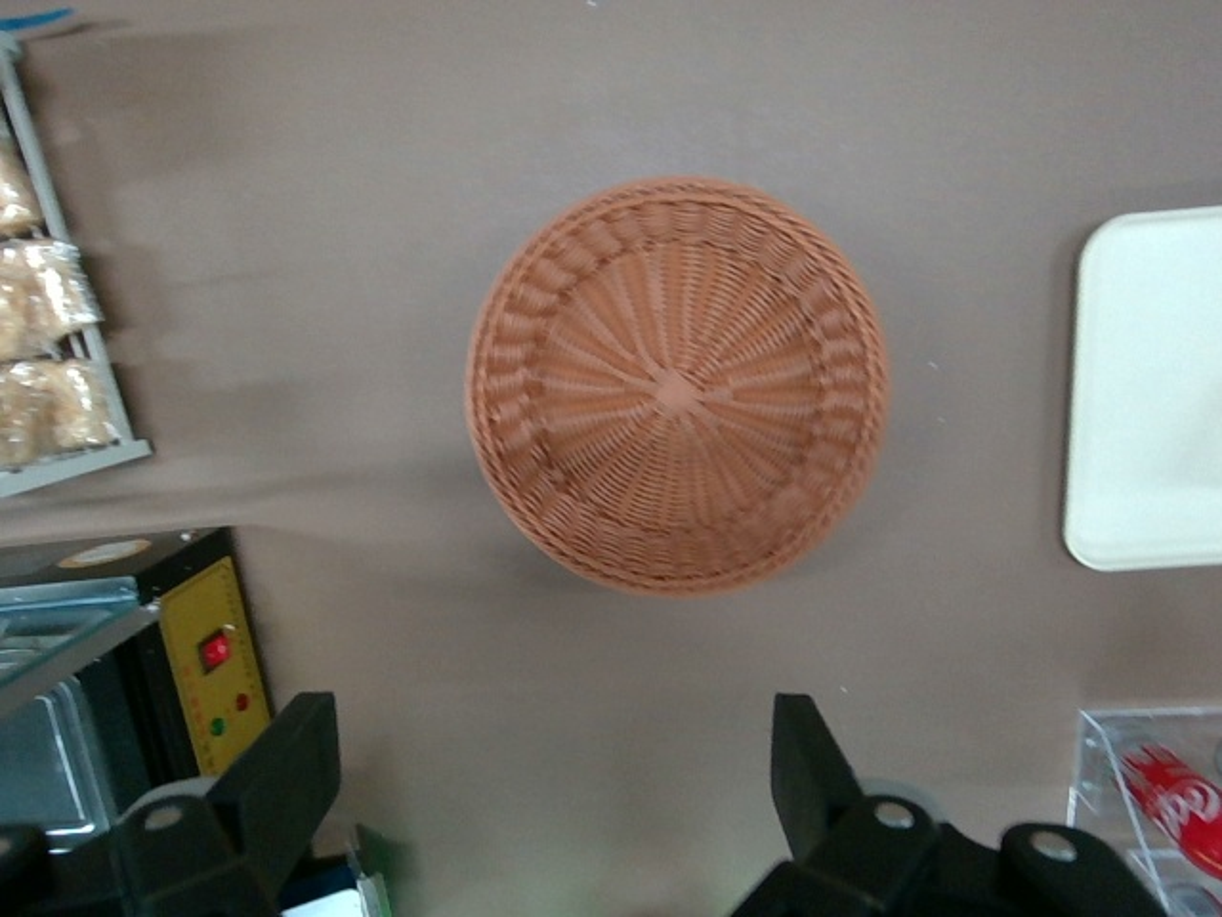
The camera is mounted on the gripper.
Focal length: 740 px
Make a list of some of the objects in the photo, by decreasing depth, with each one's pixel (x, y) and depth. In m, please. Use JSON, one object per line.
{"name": "clear plastic container", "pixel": [1098, 805], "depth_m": 0.633}
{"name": "white plastic tray", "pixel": [1144, 488], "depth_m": 0.570}
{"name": "gray rack", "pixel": [88, 342], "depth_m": 0.564}
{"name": "round wicker basket", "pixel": [678, 386], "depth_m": 0.560}
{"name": "clear packaged food", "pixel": [77, 405], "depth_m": 0.560}
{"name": "red soda bottle", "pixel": [1163, 786], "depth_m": 0.553}
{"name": "clear packaged food", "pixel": [21, 404], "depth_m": 0.547}
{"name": "clear packaged food", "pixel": [62, 300], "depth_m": 0.546}
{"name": "clear packaged food", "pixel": [14, 295], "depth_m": 0.536}
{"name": "clear plastic container", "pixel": [56, 778], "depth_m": 0.520}
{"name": "black and yellow machine", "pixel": [130, 665], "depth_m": 0.506}

